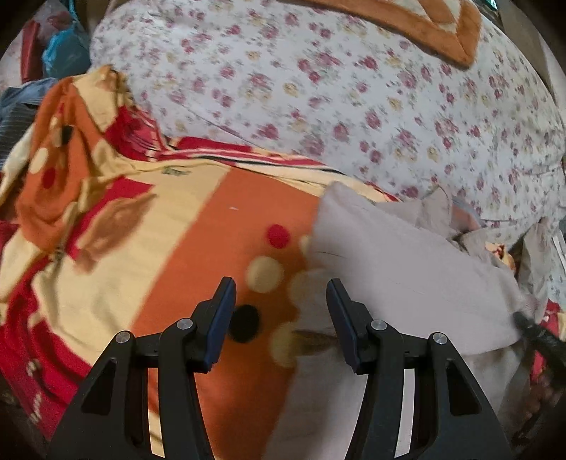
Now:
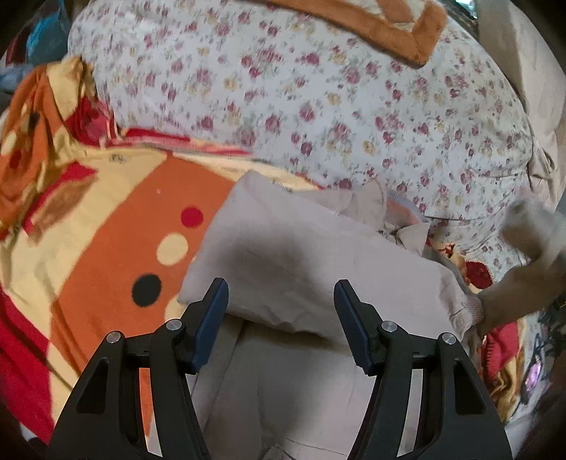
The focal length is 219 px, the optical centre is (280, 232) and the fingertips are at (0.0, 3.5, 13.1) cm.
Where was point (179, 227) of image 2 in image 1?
[266, 248]
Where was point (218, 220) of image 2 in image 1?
[315, 241]
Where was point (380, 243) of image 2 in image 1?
[446, 251]
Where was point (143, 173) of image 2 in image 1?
[209, 187]
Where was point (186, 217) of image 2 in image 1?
[272, 236]
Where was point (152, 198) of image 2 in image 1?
[227, 215]
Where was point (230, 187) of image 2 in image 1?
[315, 201]
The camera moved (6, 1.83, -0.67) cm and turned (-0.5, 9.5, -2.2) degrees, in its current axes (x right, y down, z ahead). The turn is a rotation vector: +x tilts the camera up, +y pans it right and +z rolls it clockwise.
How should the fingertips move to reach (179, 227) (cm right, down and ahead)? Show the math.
In image 1: (266, 248)
Lens distortion: too large to triangulate
Estimated depth ≈ 22.0 cm
Right of the camera ≈ -11.0 cm
Down from the camera ≈ -0.5 cm
Offset = (right, down, depth) - fingertips = (-11.0, -0.5, 22.0) - (0.0, 3.5, 13.1) = (-11.0, -4.0, 8.9) cm
Is that point where the fingertips would close? no
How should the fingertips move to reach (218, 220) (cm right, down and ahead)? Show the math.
In image 1: (315, 241)
Lens distortion: small
Corrected for the turn = (315, 241) rotated by (0.5, -9.5, 2.2) degrees = (278, 240)
Shift in x = 278 - 218 = 60 px
Pixels from centre = 278 - 280 = -2 px
Depth = (focal length · move right - pixels from centre · move ahead) / shift = (219 · 6 - (-2) · (-0.67)) / 60 = (1314 - 1.34) / 60 = 1312.66 / 60 = 21.9 cm
Right of the camera = (x - centre x) · depth / focal length = (218 - 280) · 21.9 / 219 = -6.2 cm
Down from the camera = (y - centre y) · depth / focal length = (220 - 232) · 21.9 / 219 = -1.2 cm
Offset = (right, down, depth) - fingertips = (-6.2, -1.2, 21.9) - (0.0, 3.5, 13.1) = (-6.2, -4.7, 8.8) cm
Is that point where the fingertips would close? no
